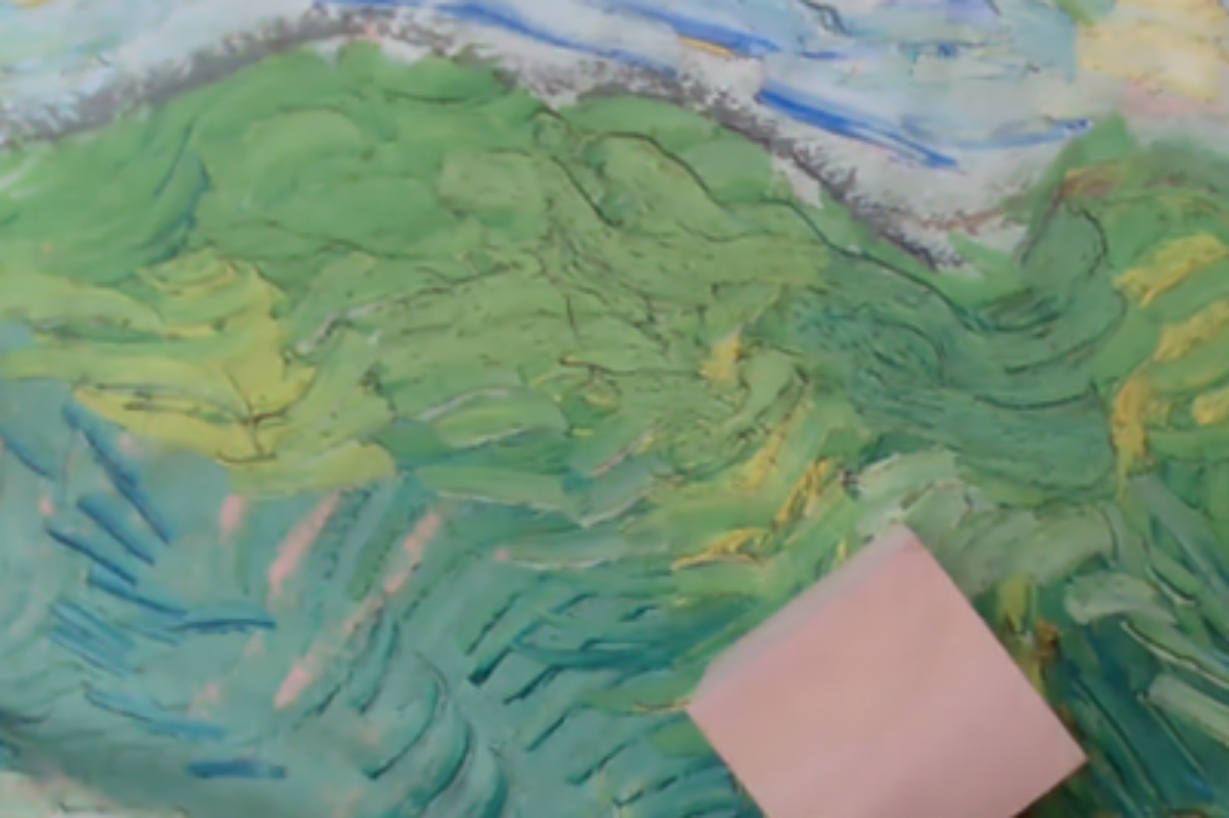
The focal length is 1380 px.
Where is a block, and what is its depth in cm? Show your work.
Position in the image: (868, 712)
Opposite edges: (764, 814), (994, 640)
Size in the image = sqrt((994 - 764)**2 + (814 - 640)**2) = 288 px
True size ~ 6.0 cm
Depth = focal length * true size / size in the image = 1380 * 6.0 / 288 = 28.8 cm
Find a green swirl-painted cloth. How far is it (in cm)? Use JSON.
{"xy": [455, 280], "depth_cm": 34.1}
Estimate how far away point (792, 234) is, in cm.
34.2
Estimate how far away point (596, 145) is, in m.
0.340
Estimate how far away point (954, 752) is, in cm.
28.6
